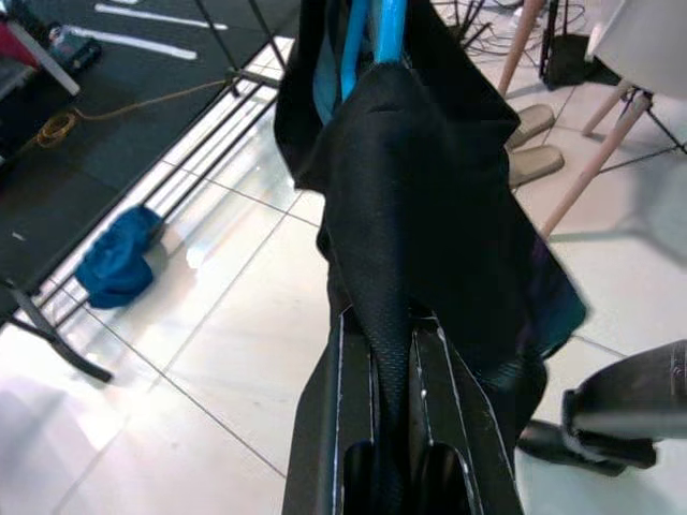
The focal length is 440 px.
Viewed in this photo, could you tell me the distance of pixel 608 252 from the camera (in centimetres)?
100.8

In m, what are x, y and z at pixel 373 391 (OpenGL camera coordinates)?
(0.004, -0.023, -0.072)

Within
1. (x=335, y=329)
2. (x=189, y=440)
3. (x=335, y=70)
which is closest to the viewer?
(x=335, y=329)

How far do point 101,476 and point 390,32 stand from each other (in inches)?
48.28

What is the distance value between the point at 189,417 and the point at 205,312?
0.28m

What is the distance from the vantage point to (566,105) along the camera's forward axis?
1.28 metres

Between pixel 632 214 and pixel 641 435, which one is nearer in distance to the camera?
pixel 641 435

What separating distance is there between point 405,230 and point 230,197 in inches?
52.97

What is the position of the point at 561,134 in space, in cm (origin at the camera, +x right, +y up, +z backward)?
(60.5, 33.2, -122.8)

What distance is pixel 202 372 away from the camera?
1.10m

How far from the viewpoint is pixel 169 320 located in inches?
48.02

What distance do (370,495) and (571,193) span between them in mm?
1026

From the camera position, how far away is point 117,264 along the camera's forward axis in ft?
3.89

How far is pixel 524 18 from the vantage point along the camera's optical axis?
3.859 feet

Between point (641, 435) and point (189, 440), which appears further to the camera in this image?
point (189, 440)

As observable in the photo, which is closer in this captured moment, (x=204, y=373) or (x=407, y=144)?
(x=407, y=144)

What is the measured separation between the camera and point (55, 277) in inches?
55.49

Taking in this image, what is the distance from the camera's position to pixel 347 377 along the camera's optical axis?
0.07 meters

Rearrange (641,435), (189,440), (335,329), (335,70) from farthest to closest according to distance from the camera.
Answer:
(189,440) > (641,435) > (335,70) > (335,329)

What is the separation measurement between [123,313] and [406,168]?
4.492 feet

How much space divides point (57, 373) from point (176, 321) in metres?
0.37

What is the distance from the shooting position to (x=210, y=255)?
1290 millimetres

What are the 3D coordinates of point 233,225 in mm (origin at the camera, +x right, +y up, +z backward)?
(-342, 80, -1313)
